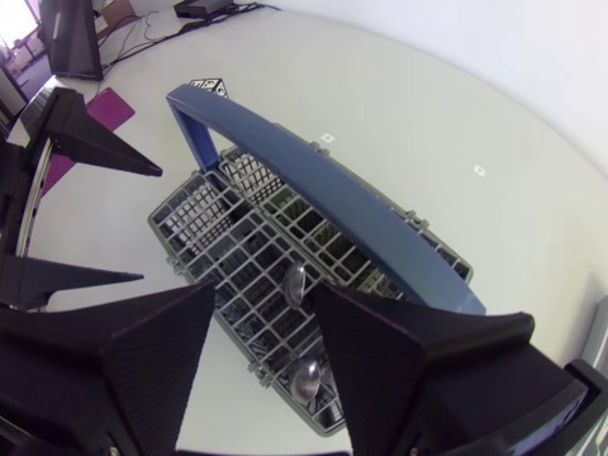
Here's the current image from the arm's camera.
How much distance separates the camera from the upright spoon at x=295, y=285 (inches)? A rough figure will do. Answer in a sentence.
The upright spoon at x=295, y=285 is at a depth of 7in.
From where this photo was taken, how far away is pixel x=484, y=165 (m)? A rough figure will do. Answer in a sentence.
The distance from the camera to pixel x=484, y=165 is 0.37m.
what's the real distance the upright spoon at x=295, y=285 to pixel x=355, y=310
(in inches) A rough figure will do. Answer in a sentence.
From the upright spoon at x=295, y=285 to pixel x=355, y=310 it is 4in.
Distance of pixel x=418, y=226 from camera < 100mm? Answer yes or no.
no
